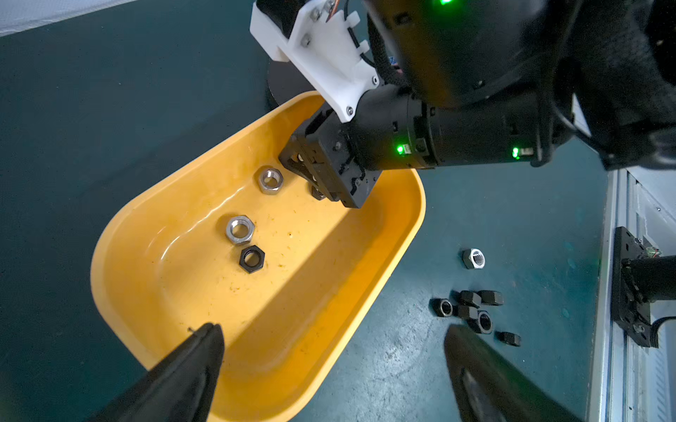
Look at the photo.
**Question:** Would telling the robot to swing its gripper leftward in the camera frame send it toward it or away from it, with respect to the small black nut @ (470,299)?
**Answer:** away from it

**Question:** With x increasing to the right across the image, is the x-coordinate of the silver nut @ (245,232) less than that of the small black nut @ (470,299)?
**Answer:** yes

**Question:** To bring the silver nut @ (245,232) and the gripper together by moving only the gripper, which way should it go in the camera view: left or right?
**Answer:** left

